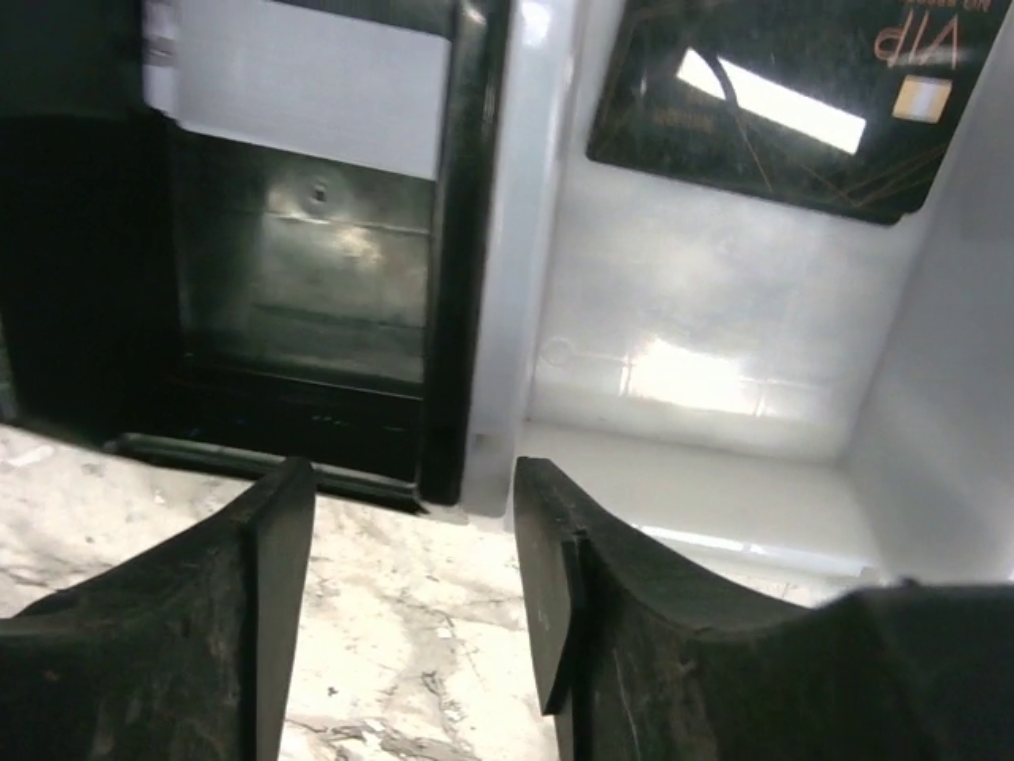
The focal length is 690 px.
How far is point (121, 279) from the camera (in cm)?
19.8
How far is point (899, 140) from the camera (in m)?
0.17
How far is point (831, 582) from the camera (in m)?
0.18
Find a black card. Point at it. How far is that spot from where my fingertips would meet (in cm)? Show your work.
Where the fingertips would meet: pixel (415, 470), depth: about 14.9 cm
Black card: pixel (785, 95), depth: about 17.2 cm
Ahead = object depth - fingertip depth = 17.2 - 14.9 = 2.3 cm
Right of the fingertips: about 9.2 cm
Down from the fingertips: about -9.1 cm
Straight-line distance = sqrt(ahead^2 + right^2 + down^2) = sqrt(2.3^2 + 9.2^2 + (-9.1)^2) = 13.1 cm
